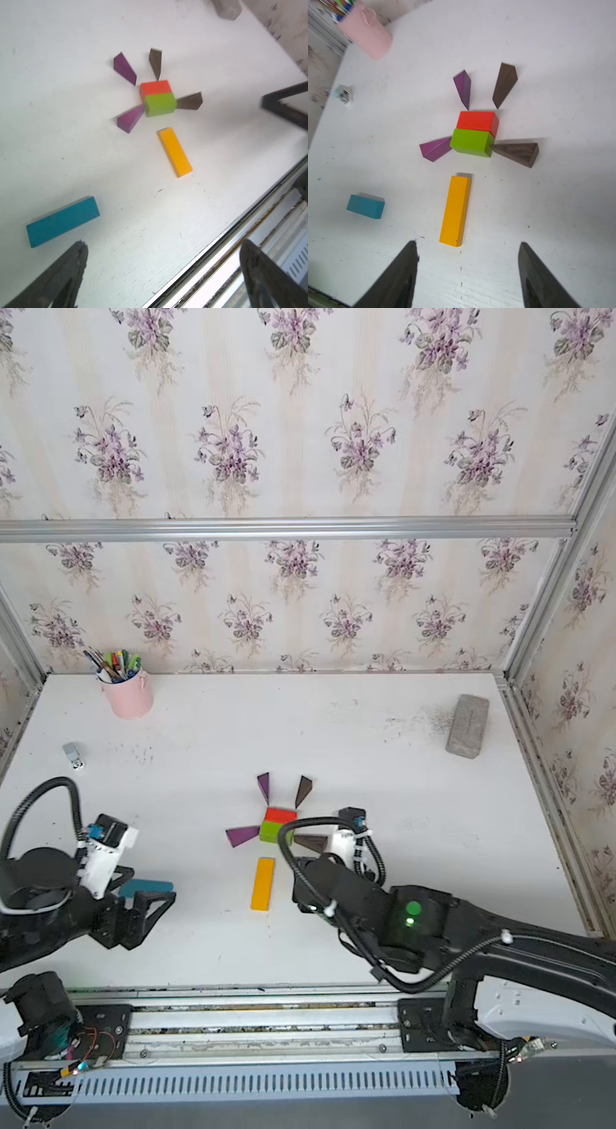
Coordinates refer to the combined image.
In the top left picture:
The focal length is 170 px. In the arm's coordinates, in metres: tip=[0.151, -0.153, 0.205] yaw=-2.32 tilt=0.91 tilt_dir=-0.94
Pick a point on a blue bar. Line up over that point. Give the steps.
Blue bar: at (62, 222)
Going straight down, the gripper lands at: (133, 239)
Offset right in the image ≈ -0.102 m
Offset up in the image ≈ 0.021 m
Image right, in the arm's axes = (cos(yaw), sin(yaw)) = (cos(-2.32), sin(-2.32)) = (-0.681, -0.732)
Image up, in the arm's axes = (-sin(yaw), cos(yaw)) = (0.732, -0.681)
Move = offset right * image right + offset up * image up = -0.102 * (-0.681, -0.732) + 0.021 * (0.732, -0.681) = (0.085, 0.060) m
New position = tip + move = (0.151, -0.153) + (0.085, 0.060) = (0.236, -0.093) m
Distance to move = sqrt(0.085^2 + 0.060^2) = 0.104 m
Lined up to begin with (within 0.02 m)? 0.104 >= 0.02, so no
